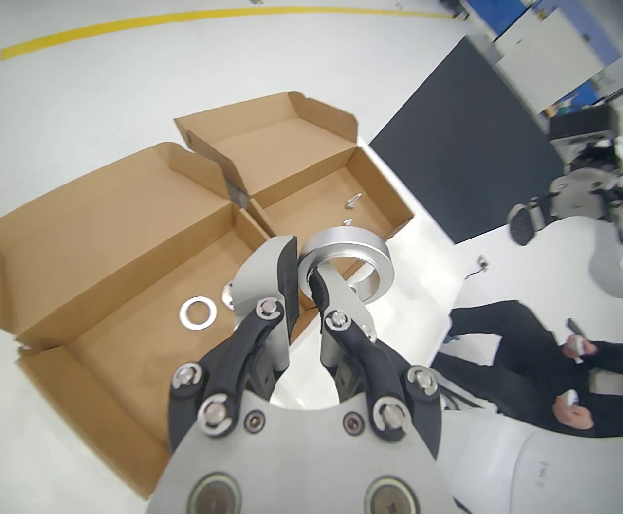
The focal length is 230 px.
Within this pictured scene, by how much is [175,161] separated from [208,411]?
19.01 inches

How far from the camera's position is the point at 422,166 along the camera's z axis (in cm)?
113.2

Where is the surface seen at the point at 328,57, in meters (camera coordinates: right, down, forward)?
(0.229, -1.825, 2.005)

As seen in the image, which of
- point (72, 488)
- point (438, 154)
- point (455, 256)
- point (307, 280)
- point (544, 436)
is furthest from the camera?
point (438, 154)

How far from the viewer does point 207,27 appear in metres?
1.507

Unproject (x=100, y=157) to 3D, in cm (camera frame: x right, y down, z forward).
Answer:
(-93.8, -47.6, 101.7)

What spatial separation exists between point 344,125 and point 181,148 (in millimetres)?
350

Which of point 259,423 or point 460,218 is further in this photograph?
point 460,218

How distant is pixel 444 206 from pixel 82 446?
145.2 centimetres

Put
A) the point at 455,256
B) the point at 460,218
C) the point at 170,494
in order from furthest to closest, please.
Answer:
the point at 460,218
the point at 455,256
the point at 170,494

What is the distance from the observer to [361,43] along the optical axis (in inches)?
92.64

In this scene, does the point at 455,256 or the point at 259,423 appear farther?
the point at 455,256

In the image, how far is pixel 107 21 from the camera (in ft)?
3.999

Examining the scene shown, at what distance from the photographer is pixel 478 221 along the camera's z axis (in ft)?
3.630

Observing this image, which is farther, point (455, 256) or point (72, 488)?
point (455, 256)

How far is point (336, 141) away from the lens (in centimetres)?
53.5

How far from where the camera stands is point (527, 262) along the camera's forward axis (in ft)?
7.454

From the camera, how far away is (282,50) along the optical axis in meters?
1.770

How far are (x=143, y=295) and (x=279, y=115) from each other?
510 millimetres

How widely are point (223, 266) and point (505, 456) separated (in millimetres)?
582

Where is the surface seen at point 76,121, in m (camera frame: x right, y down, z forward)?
(-1.076, -0.655, 1.008)

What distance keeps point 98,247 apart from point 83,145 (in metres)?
1.122

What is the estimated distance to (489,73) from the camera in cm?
77.5
